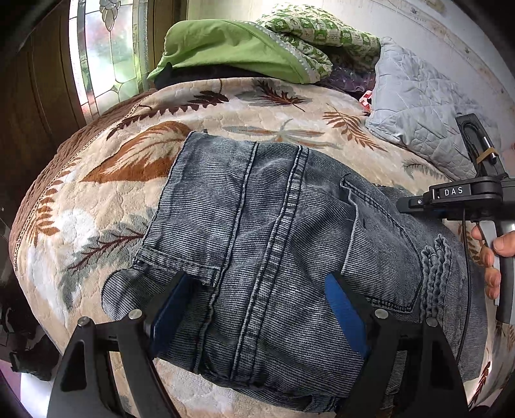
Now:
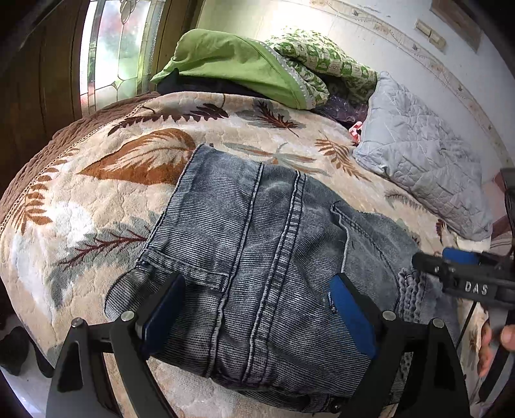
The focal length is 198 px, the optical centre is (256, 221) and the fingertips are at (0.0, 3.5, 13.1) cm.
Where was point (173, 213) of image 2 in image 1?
[165, 206]
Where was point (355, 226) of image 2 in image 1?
[370, 200]
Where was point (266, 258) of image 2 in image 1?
[259, 247]
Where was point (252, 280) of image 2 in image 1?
[243, 272]
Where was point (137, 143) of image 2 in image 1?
[134, 142]
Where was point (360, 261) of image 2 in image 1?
[373, 243]
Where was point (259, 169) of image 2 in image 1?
[252, 149]
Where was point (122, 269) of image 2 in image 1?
[123, 268]
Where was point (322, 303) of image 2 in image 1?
[322, 294]
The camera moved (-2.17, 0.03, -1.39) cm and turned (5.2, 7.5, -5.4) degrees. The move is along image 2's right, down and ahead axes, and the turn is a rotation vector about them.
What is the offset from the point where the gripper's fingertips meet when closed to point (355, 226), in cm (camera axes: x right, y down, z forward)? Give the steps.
Same point in image 1: (370, 200)
Lens distortion: too large to triangulate
Estimated depth ≈ 20.0 cm
Right of the camera ≈ 11.0 cm
Down from the camera ≈ 0.5 cm
Offset = (right, down, depth) - fingertips = (11.0, 0.5, 20.0) - (0.0, 3.5, 13.1) = (11.0, -3.0, 6.9) cm
Would closing now pinch that exact spot? no
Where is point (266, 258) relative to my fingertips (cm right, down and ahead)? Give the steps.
Same point in image 1: (259, 247)
Lens distortion: small
Without the rotation = (259, 247) rotated by (-5.2, -7.5, 5.4) degrees = (229, 265)
Parallax in x = 229 - 266 = -37 px
Pixels from centre = 229 - 256 = -27 px
Depth = (focal length × move right - pixels from centre × move ahead) / parallax = (198 × (-2.17) - (-27) × (-1.39)) / (-37) = (-429.66 - 37.53) / (-37) = -467.19 / (-37) = 12.6 cm
Right of the camera = (x - centre x) × depth / focal length = (266 - 256) × 12.6 / 198 = 0.6 cm
Down from the camera = (y - centre y) × depth / focal length = (258 - 221) × 12.6 / 198 = 2.4 cm
Offset = (right, down, depth) - fingertips = (0.6, 2.4, 12.6) - (0.0, 3.5, 13.1) = (0.6, -1.1, -0.5) cm
Would closing now pinch that exact spot? maybe
